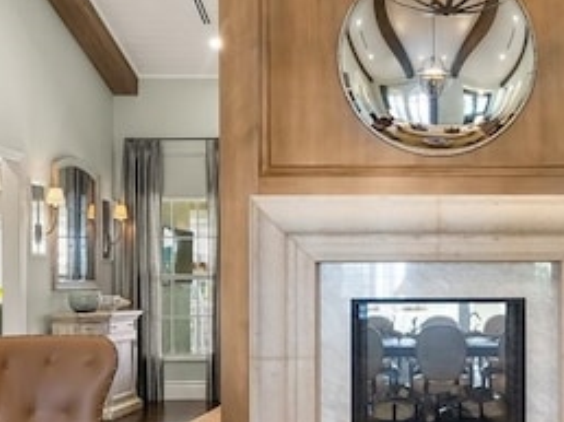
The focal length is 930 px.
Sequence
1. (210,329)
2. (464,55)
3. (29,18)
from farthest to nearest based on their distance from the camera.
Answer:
(210,329) → (29,18) → (464,55)

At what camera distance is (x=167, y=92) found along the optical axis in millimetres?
9718

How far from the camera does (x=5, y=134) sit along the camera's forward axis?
7468mm

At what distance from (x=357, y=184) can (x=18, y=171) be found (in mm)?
3903

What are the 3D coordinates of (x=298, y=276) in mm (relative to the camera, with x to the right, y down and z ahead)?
(87, 320, 4598)

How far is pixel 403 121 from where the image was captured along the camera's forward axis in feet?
14.8

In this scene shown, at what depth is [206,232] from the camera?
9.59 metres

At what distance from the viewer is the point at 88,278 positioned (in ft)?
29.2

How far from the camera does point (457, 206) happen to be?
442 centimetres

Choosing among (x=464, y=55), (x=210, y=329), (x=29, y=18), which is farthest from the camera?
(x=210, y=329)

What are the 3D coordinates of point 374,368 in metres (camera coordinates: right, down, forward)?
(0.47, 0.78, 4.64)

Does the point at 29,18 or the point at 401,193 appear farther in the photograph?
the point at 29,18

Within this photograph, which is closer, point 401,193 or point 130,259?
point 401,193

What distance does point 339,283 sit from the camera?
4.61 meters

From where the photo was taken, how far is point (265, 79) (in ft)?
15.4

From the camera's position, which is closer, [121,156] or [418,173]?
[418,173]

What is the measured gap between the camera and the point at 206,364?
9.44 metres

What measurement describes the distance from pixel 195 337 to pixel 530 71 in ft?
19.1

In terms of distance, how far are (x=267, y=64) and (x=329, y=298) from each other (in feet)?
3.95

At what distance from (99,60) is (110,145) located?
0.94 m

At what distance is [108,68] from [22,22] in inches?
63.6

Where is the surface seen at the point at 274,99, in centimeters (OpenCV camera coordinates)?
(-3, -56, 469)

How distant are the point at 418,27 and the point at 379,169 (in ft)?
2.37
